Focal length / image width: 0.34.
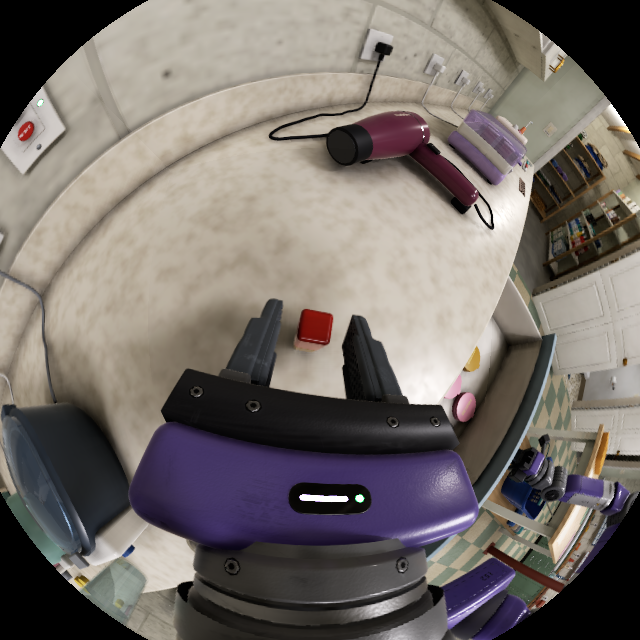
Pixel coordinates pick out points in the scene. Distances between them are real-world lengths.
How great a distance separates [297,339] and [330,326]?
22 millimetres

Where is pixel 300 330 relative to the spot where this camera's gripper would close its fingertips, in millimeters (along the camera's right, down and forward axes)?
(-7, 3, -24)

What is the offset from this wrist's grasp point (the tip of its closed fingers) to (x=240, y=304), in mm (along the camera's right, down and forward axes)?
(-72, -18, 46)

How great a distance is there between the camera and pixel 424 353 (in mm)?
219

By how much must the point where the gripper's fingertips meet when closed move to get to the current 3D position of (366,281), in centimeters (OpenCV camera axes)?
(5.3, -4.4, 7.2)

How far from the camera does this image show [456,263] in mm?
257

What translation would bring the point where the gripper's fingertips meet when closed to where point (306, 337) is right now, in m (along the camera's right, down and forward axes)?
(-0.004, 0.007, -0.025)

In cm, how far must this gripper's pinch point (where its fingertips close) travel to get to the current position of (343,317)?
6.6

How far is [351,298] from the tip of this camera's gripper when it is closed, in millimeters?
78

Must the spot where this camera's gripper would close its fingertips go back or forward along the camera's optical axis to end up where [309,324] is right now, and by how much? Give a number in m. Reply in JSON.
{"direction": "back", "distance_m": 0.023}

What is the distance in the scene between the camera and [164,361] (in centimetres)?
17.5

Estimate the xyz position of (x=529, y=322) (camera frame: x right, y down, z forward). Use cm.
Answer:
(54.3, 0.6, 38.3)

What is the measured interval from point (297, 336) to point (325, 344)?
0.017 m

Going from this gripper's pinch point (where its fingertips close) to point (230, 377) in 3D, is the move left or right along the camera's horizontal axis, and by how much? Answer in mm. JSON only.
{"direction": "left", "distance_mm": 29}

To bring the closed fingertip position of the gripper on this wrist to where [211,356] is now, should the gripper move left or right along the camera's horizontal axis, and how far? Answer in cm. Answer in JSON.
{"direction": "left", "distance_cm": 9.7}

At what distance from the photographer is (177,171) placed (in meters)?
0.223

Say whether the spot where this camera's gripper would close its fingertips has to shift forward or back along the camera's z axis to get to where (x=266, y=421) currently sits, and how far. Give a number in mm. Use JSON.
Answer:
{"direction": "back", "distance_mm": 100}

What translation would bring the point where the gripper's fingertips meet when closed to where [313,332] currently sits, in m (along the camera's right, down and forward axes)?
(0.000, 0.004, -0.024)

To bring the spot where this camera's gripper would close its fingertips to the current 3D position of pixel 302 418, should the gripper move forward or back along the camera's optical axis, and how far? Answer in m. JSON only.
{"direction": "back", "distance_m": 0.096}

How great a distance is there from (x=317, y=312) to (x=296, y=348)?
0.061 meters
